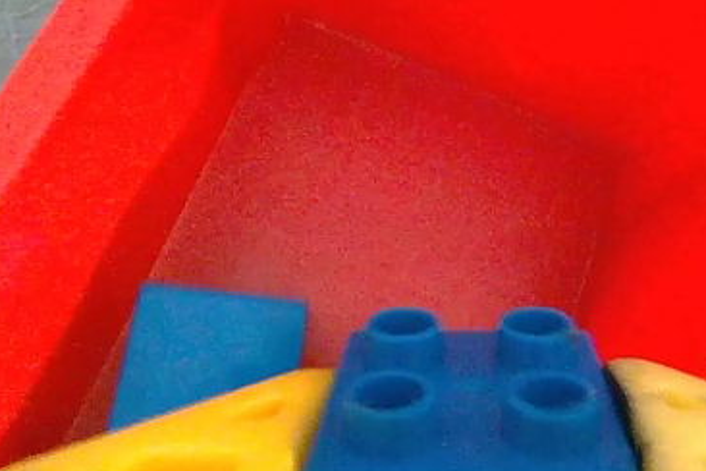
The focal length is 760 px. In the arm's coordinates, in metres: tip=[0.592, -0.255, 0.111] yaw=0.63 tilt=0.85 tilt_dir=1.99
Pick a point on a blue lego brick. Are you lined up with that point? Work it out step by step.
Blue lego brick: at (469, 460)
Where the gripper would land, going straight down: (472, 404)
Gap right in the image: about -0.006 m
Gap up in the image: about -0.006 m
Image right, in the arm's axes = (cos(yaw), sin(yaw)) = (cos(0.63), sin(0.63)) = (0.808, 0.589)
Image up, in the arm's axes = (-sin(yaw), cos(yaw)) = (-0.589, 0.808)
Move = gap right * image right + gap up * image up = -0.006 * (0.808, 0.589) + (-0.006) * (-0.589, 0.808) = (-0.001, -0.008) m
New position = tip + move = (0.592, -0.255) + (-0.001, -0.008) = (0.591, -0.263) m
Distance to move = sqrt((-0.001)^2 + (-0.008)^2) = 0.008 m
Lined up (within 0.02 m)? 0.008 < 0.02, so yes
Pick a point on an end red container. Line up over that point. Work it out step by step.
End red container: at (363, 64)
Where the gripper would land, going straight down: (472, 404)
Gap right in the image: about -0.010 m
Gap up in the image: about 0.085 m
Image right, in the arm's axes = (cos(yaw), sin(yaw)) = (cos(0.63), sin(0.63)) = (0.808, 0.589)
Image up, in the arm's axes = (-sin(yaw), cos(yaw)) = (-0.589, 0.808)
Move = gap right * image right + gap up * image up = -0.010 * (0.808, 0.589) + 0.085 * (-0.589, 0.808) = (-0.058, 0.063) m
New position = tip + move = (0.592, -0.255) + (-0.058, 0.063) = (0.534, -0.192) m
Distance to move = sqrt((-0.058)^2 + 0.063^2) = 0.086 m
Lined up already (within 0.02 m)? 0.086 >= 0.02, so no
